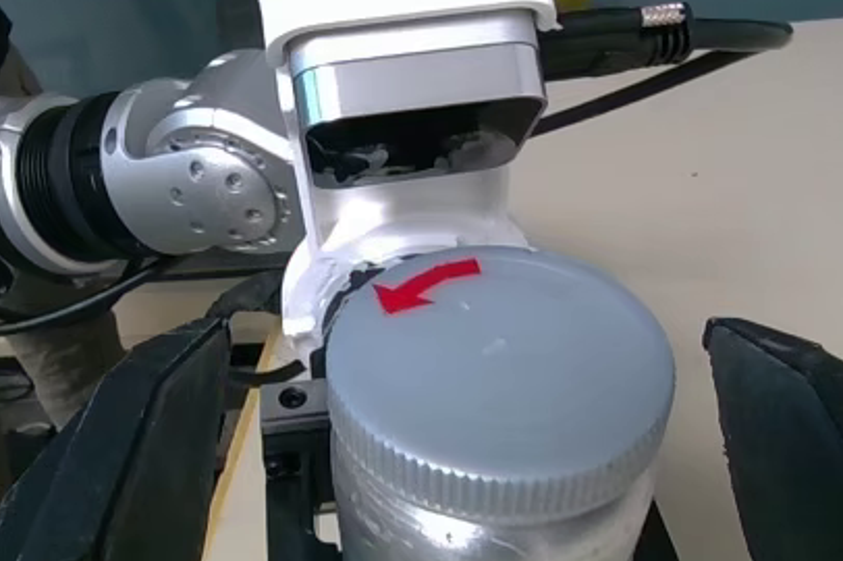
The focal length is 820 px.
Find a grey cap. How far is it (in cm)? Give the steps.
Pixel: (501, 379)
Edges: (329, 384), (673, 384)
Size in the image = 673 − 329 = 344 px
True size ≈ 4.7 cm
Distance = focal length × true size / size in the image = 820 × 4.7 / 344 = 11.2 cm
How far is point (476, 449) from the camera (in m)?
0.101
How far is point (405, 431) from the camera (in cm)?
10.4
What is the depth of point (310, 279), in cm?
18.7
